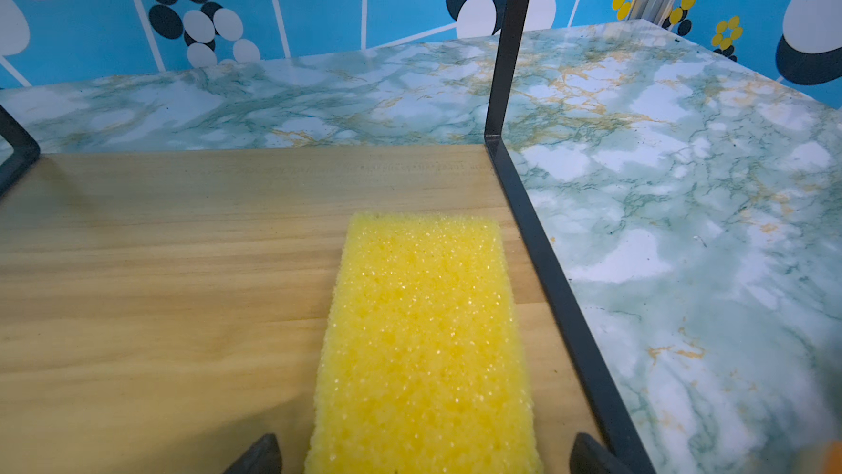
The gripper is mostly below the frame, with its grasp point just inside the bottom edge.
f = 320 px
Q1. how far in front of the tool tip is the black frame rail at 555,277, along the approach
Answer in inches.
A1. 3 in.

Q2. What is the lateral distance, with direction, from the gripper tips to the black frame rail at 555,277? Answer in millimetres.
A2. Right 64 mm.

